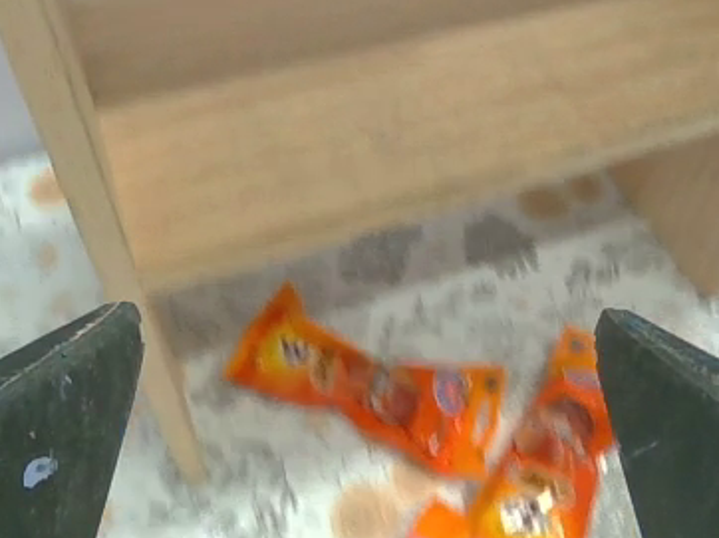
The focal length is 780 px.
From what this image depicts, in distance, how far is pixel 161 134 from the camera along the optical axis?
1.159 feet

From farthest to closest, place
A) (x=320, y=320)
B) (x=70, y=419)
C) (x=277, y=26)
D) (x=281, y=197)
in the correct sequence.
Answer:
1. (x=320, y=320)
2. (x=277, y=26)
3. (x=281, y=197)
4. (x=70, y=419)

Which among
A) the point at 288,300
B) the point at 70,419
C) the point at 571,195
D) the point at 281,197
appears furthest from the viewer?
the point at 571,195

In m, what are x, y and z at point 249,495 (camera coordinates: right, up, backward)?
(-0.066, -0.136, -0.477)

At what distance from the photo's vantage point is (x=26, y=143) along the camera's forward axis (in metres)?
0.64

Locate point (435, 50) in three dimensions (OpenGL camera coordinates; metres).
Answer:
(0.039, 0.111, -0.392)

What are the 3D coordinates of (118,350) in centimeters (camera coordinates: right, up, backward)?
(-4.3, -1.4, -14.0)

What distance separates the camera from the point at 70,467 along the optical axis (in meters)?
0.12

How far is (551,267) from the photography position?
58.2cm

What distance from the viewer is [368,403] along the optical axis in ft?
1.60

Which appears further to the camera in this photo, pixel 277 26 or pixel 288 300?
pixel 288 300

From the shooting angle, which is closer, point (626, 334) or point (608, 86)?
point (626, 334)

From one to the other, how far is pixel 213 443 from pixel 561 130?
28.9 centimetres

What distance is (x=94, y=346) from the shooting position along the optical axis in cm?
12.8

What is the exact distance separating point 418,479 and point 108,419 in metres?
0.37

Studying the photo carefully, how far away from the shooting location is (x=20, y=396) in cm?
10.2

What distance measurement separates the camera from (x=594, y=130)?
35.9cm

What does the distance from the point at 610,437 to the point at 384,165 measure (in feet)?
0.82

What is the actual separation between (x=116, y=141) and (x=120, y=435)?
236 millimetres

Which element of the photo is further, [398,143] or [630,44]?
[630,44]

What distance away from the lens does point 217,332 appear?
0.54 meters

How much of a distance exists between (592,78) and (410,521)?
27.4 centimetres

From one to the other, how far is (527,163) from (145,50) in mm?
197
